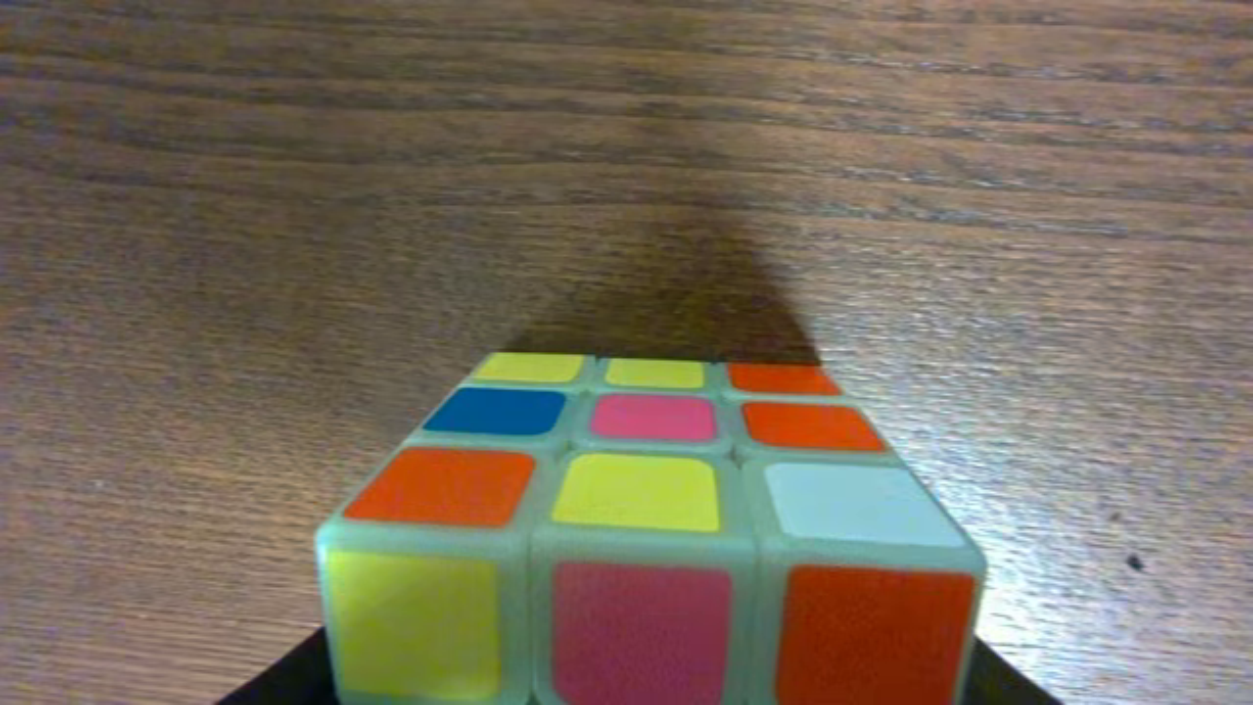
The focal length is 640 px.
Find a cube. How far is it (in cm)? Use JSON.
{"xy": [641, 541], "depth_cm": 5.4}
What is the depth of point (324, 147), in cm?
10.2
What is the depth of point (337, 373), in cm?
11.2
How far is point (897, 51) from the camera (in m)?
0.093
